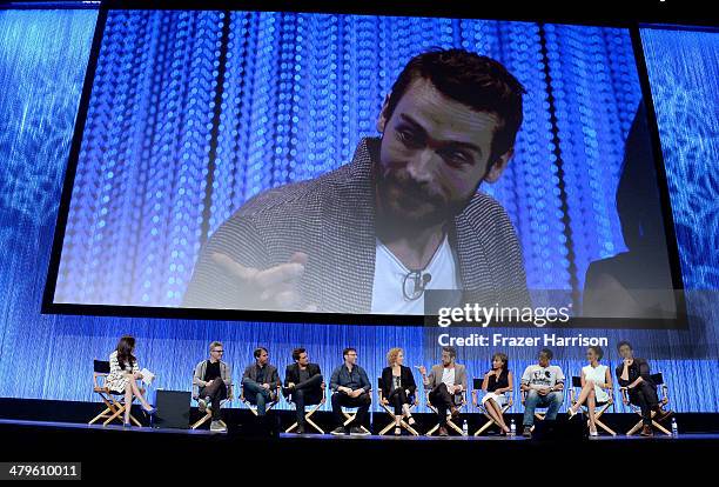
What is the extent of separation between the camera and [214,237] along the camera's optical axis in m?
5.86

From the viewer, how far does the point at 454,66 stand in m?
6.28

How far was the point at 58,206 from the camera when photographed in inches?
255

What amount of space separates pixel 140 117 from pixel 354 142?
206 cm

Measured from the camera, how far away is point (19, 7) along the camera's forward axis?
23.0ft

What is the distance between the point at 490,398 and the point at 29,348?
4344 mm

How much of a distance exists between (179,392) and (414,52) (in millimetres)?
3868

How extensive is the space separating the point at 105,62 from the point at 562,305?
16.3 ft

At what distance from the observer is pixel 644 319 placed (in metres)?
5.86

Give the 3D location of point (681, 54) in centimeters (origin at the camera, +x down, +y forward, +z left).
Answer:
(-198, 677, -339)

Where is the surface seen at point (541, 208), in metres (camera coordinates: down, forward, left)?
(-0.32, 5.99, -1.69)

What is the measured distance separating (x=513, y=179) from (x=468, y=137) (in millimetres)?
597

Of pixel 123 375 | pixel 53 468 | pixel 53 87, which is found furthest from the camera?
pixel 53 87

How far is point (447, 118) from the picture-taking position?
5.95 meters

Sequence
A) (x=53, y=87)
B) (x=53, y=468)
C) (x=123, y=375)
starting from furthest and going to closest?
(x=53, y=87) → (x=123, y=375) → (x=53, y=468)

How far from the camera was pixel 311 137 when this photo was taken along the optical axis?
6.07 meters

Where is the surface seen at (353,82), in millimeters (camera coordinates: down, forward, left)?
(-1551, 6219, 62)

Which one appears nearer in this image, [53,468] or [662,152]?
[53,468]

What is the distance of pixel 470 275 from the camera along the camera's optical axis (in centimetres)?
580

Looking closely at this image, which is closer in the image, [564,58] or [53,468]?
[53,468]

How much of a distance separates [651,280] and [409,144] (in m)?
2.56

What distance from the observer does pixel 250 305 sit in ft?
18.8
